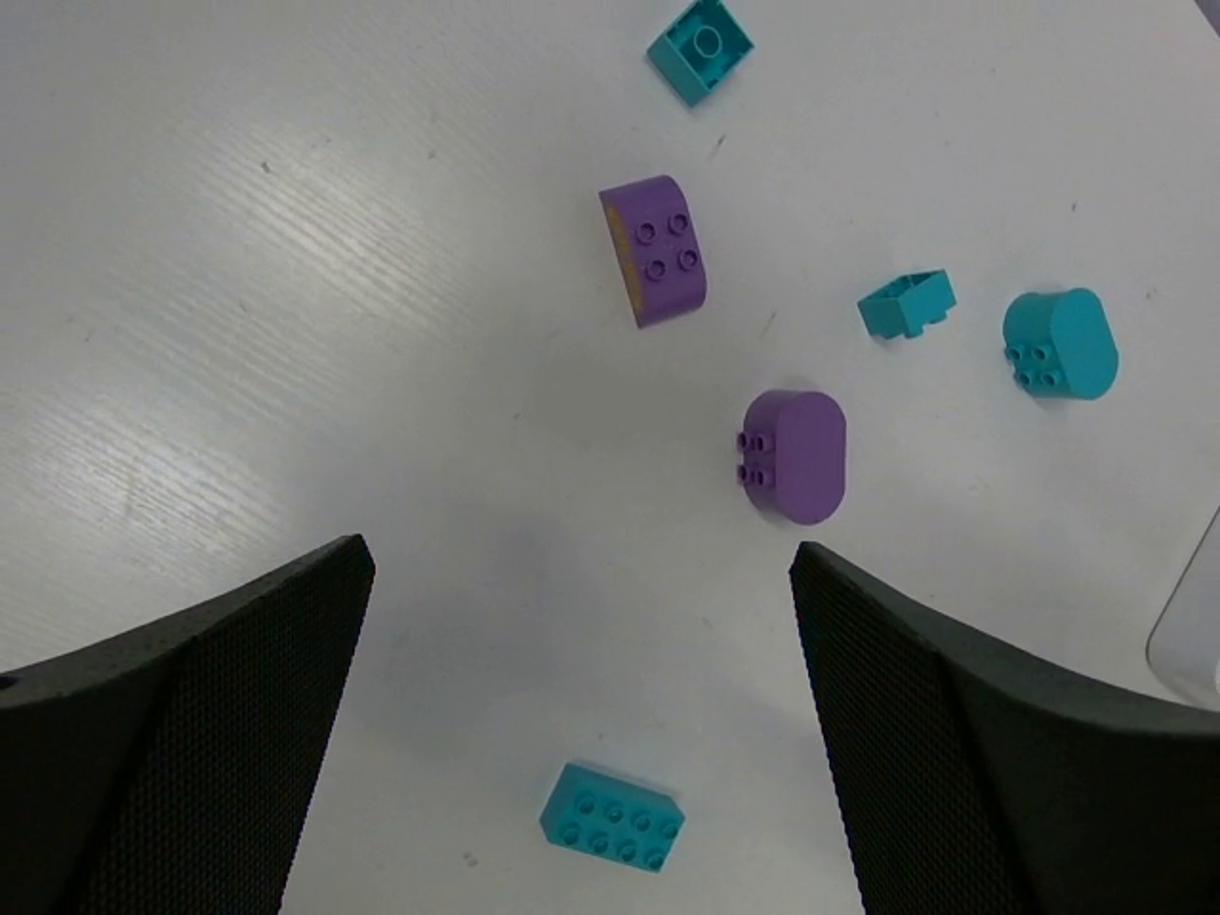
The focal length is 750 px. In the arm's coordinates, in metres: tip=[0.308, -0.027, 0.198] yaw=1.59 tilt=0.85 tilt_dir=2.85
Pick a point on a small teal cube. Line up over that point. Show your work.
Small teal cube: pixel (700, 46)
Spot straight below the gripper: (456, 466)
Gap right in the picture ≈ 0.104 m
Gap up in the picture ≈ 0.185 m
Picture right, in the arm's axes = (cos(yaw), sin(yaw)) = (cos(1.59), sin(1.59)) = (-0.019, 1.000)
Picture up, in the arm's axes = (-sin(yaw), cos(yaw)) = (-1.000, -0.019)
Move = gap right × picture right + gap up × picture up = 0.104 × (-0.019, 1.000) + 0.185 × (-1.000, -0.019) = (-0.187, 0.100) m
New position = tip + move = (0.308, -0.027) + (-0.187, 0.100) = (0.121, 0.073) m
Length of the move = √((-0.187)² + 0.100²) = 0.212 m
Lined up before moving (within 0.02 m)? 0.212 ≥ 0.02, so no
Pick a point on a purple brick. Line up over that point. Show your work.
Purple brick: pixel (658, 250)
Spot straight below the gripper: (456, 466)
Gap right in the picture ≈ 0.084 m
Gap up in the picture ≈ 0.094 m
Picture right, in the arm's axes = (cos(yaw), sin(yaw)) = (cos(1.59), sin(1.59)) = (-0.019, 1.000)
Picture up, in the arm's axes = (-sin(yaw), cos(yaw)) = (-1.000, -0.019)
Move = gap right × picture right + gap up × picture up = 0.084 × (-0.019, 1.000) + 0.094 × (-1.000, -0.019) = (-0.096, 0.082) m
New position = tip + move = (0.308, -0.027) + (-0.096, 0.082) = (0.212, 0.055) m
Length of the move = √((-0.096)² + 0.082²) = 0.126 m
Lined up before moving (within 0.02 m)? 0.126 ≥ 0.02, so no
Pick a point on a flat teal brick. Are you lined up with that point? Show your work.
Flat teal brick: pixel (610, 818)
Spot straight below the gripper: (456, 466)
Gap right in the picture ≈ 0.069 m
Gap up in the picture ≈ -0.166 m
Picture right, in the arm's axes = (cos(yaw), sin(yaw)) = (cos(1.59), sin(1.59)) = (-0.019, 1.000)
Picture up, in the arm's axes = (-sin(yaw), cos(yaw)) = (-1.000, -0.019)
Move = gap right × picture right + gap up × picture up = 0.069 × (-0.019, 1.000) + (-0.166) × (-1.000, -0.019) = (0.165, 0.072) m
New position = tip + move = (0.308, -0.027) + (0.165, 0.072) = (0.473, 0.045) m
Length of the move = √(0.165² + 0.072²) = 0.180 m
Lined up (within 0.02 m)? 0.180 ≥ 0.02, so no
